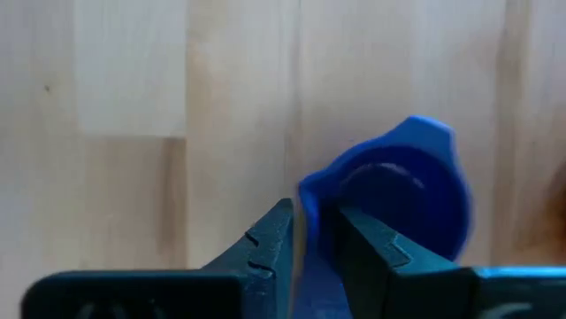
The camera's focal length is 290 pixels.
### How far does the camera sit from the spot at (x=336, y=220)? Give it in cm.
9.6 cm

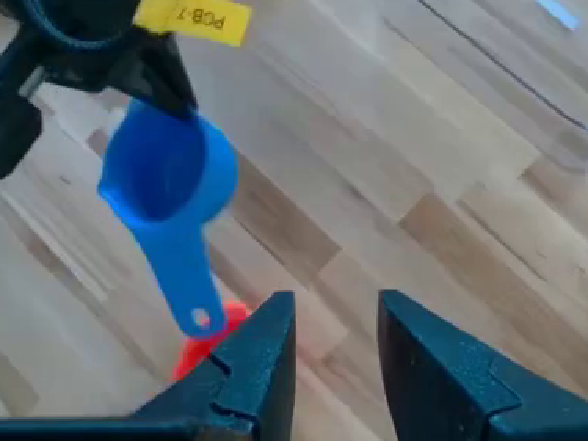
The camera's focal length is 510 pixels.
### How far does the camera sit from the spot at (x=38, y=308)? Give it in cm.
44.3 cm

